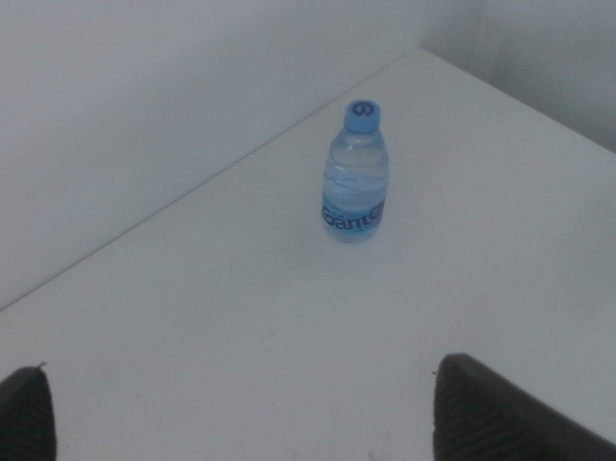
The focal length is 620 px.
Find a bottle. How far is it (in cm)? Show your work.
Pixel: (357, 166)
Endpoints: (325, 168), (387, 173)
Size in pixels = √((387 - 325)² + (173 - 168)²) = 62 px
Real size ≈ 6.1 cm
Distance from the camera = focal length × real size / size in pixels = 620 × 6.1 / 62 = 61.0 cm
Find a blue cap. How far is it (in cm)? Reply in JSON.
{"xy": [363, 111], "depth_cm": 58.1}
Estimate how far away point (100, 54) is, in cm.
57.0
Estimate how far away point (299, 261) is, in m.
0.688
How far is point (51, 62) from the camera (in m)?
0.540
